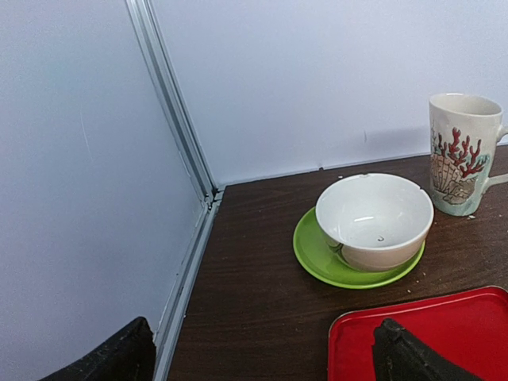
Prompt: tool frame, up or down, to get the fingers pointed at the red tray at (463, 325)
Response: In the gripper's own frame, the vertical direction toward the red tray at (463, 325) is down.

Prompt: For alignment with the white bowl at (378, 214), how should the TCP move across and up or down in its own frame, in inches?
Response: To center the white bowl at (378, 214) on the tool axis, the gripper moves 5.2 inches to the right and 1.9 inches down.

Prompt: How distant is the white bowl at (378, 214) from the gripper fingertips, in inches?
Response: 9.3 inches in a straight line.

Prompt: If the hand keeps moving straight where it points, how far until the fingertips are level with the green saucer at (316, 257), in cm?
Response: It's 16.8 centimeters.

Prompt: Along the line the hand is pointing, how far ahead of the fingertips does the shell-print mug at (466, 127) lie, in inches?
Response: Estimated 6.4 inches.

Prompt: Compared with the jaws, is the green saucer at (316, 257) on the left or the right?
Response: It's right for the green saucer at (316, 257).

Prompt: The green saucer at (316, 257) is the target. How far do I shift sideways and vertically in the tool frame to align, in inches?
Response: You'd move 2.3 inches to the right and 3.5 inches down.

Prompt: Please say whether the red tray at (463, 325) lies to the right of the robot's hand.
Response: yes

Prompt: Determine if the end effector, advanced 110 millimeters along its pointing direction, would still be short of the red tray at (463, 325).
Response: no

